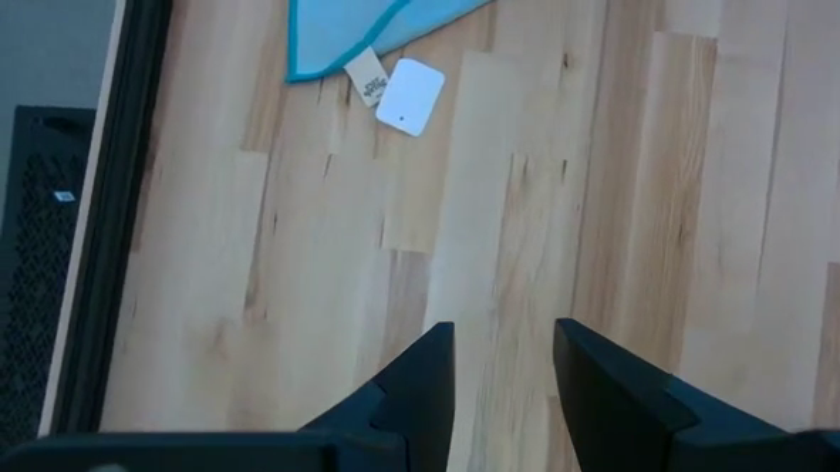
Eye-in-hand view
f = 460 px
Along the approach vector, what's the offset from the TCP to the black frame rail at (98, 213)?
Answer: The black frame rail at (98, 213) is 0.219 m ahead.
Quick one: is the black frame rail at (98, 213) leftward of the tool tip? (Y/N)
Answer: Y
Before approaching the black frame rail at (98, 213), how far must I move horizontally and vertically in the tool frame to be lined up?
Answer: The in-plane displacement from the gripper axis to the black frame rail at (98, 213) amounts to 0.268 m left and 0.024 m down.
